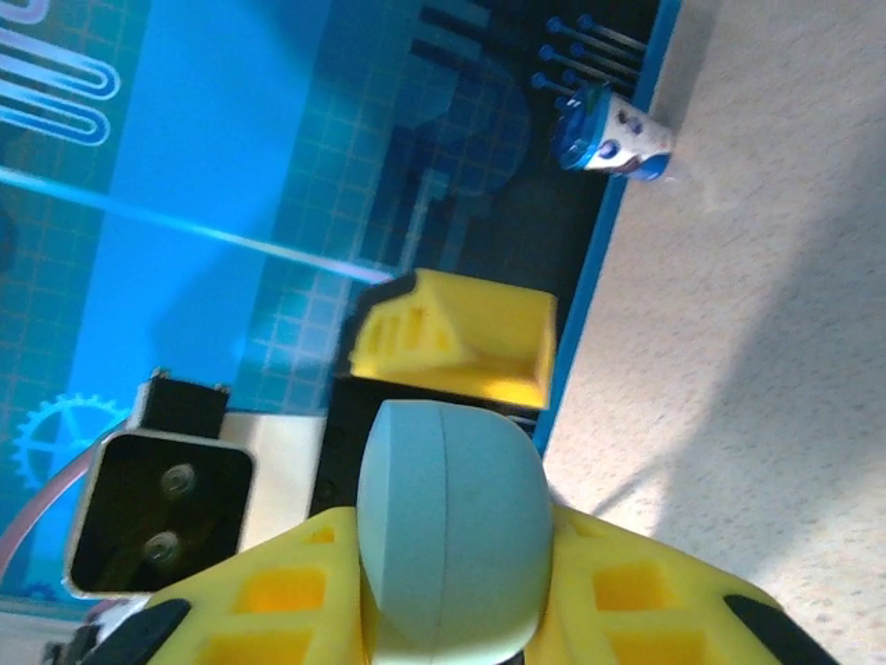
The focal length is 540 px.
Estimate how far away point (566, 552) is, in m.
0.074
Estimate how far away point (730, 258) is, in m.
0.461
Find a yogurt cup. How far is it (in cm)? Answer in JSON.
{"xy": [607, 137], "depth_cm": 56.5}
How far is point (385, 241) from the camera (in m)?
0.706
